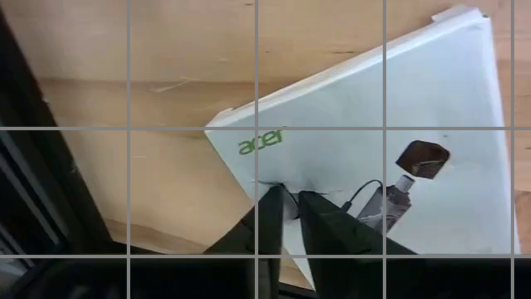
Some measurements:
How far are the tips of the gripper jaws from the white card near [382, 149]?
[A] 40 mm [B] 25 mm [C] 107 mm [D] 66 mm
[A] 40 mm
